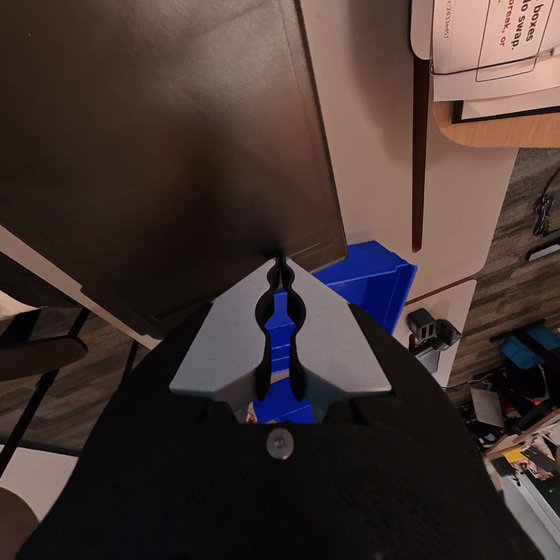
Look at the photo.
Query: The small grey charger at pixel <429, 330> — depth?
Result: 609 millimeters.
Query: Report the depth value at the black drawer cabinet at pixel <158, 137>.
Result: 102 millimeters.
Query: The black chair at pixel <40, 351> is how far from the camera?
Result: 487 millimeters.
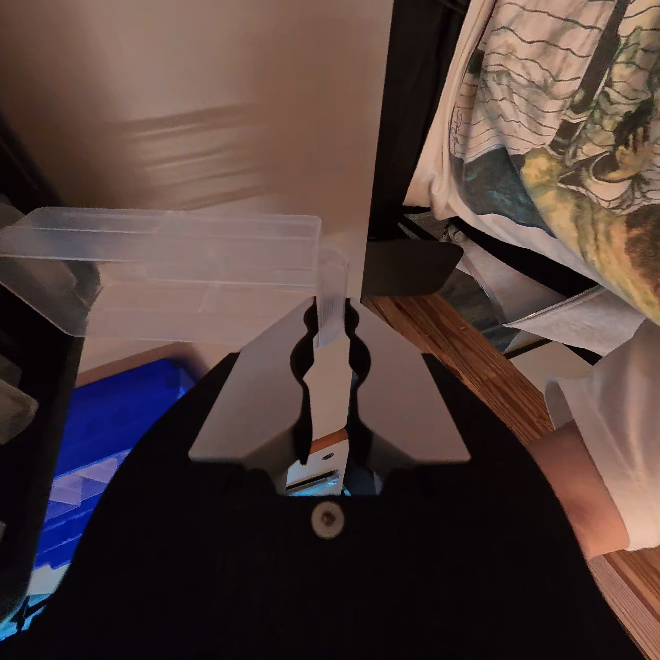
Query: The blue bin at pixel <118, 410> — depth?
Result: 265 millimeters.
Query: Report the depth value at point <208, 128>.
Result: 183 millimeters.
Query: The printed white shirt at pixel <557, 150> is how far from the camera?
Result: 237 millimeters.
